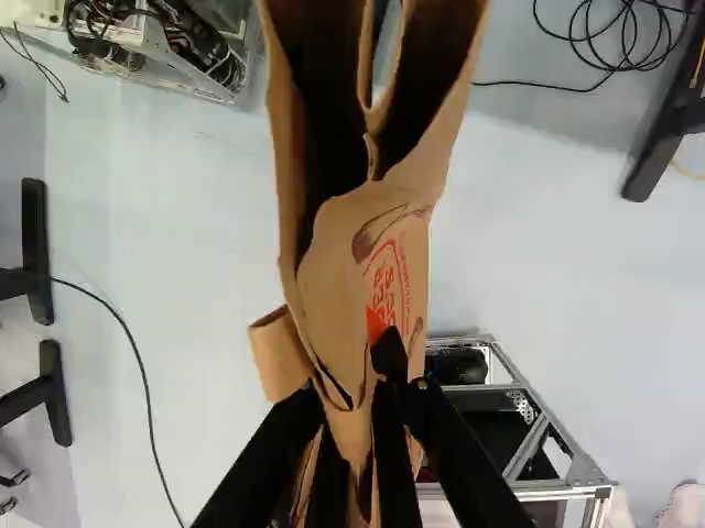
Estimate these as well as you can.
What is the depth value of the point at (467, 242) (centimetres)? Looks like 85.3 centimetres.
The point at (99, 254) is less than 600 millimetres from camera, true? No
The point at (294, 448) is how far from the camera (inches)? Somewhere near 4.4 inches.
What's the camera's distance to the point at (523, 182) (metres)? Roughly 0.793 metres.
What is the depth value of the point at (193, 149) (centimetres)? Around 85.4 centimetres.
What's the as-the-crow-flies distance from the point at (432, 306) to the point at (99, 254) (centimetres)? 126.4 centimetres or so.
